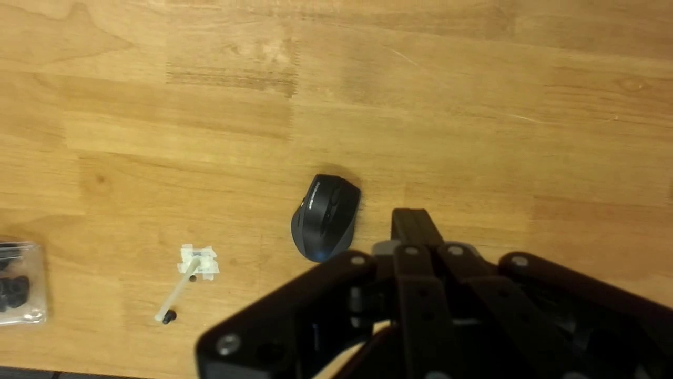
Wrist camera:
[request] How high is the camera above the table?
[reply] 0.417 m
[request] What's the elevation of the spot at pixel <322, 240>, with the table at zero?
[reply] 0.032 m
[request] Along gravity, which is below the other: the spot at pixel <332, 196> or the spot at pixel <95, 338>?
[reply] the spot at pixel <95, 338>
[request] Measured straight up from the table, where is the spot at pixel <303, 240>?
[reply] 0.028 m
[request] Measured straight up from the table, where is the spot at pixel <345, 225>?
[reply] 0.030 m
